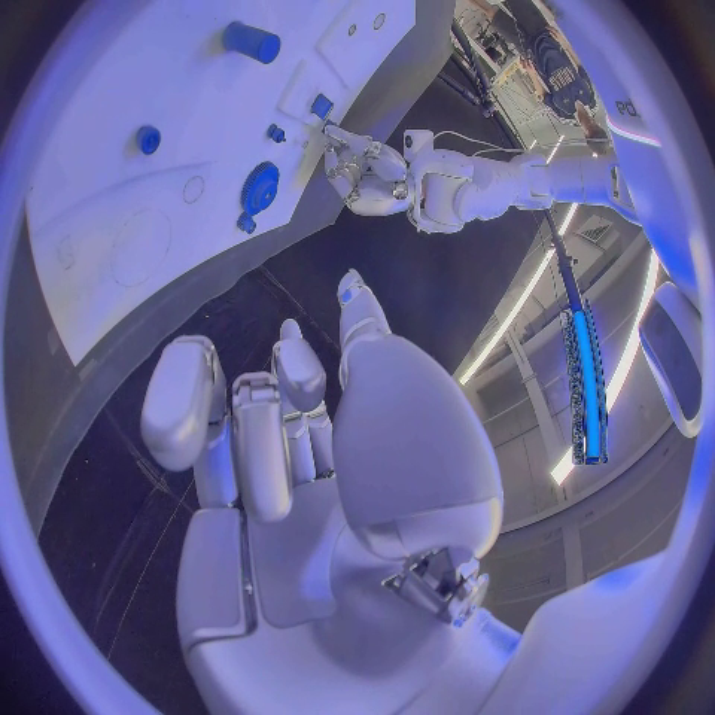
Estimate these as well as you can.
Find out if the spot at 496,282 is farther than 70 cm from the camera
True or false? true
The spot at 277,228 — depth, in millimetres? about 362 mm
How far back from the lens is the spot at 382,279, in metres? about 1.071 m
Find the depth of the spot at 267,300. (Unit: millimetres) about 775 mm
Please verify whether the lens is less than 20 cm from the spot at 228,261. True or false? false
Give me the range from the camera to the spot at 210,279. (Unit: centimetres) about 25.5 cm
